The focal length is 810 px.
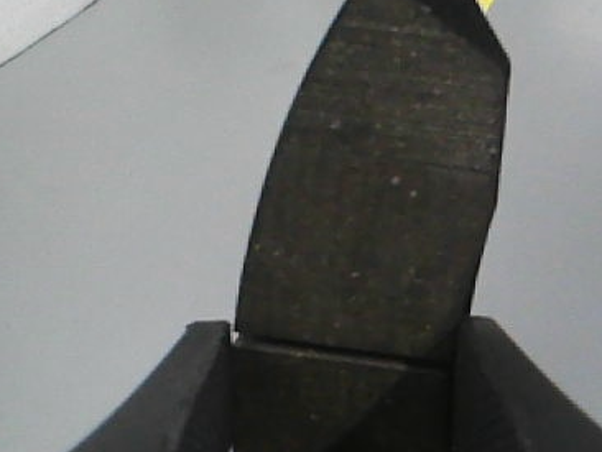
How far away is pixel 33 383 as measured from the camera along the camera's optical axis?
145.0 cm

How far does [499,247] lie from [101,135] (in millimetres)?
1019

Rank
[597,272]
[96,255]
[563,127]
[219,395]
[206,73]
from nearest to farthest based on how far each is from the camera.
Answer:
[219,395]
[597,272]
[96,255]
[563,127]
[206,73]

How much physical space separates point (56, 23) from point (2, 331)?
1.26 meters

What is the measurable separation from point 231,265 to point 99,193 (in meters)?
0.41

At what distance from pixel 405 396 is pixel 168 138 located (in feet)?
6.28

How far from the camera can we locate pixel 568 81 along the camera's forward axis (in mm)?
2066

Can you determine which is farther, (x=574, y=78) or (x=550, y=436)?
(x=574, y=78)

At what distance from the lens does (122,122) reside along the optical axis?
2.07 m

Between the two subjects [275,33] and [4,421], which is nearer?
[4,421]

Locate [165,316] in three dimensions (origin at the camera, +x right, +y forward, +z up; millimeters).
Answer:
(-253, 1547, -168)

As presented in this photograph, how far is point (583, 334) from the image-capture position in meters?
1.43

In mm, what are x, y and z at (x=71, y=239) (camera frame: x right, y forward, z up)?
(-478, 1734, -26)

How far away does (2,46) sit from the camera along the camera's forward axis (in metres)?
2.32

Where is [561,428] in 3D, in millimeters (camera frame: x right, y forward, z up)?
(29, 92, -23)

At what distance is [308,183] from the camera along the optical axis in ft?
0.42

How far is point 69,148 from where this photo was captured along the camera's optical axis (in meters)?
2.00

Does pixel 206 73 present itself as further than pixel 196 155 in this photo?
Yes

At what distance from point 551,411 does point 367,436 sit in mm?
41

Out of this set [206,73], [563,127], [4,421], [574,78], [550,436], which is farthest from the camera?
[206,73]

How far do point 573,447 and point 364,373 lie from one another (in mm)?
44

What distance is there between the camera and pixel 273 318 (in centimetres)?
12.9

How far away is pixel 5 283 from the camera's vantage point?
164.5 centimetres
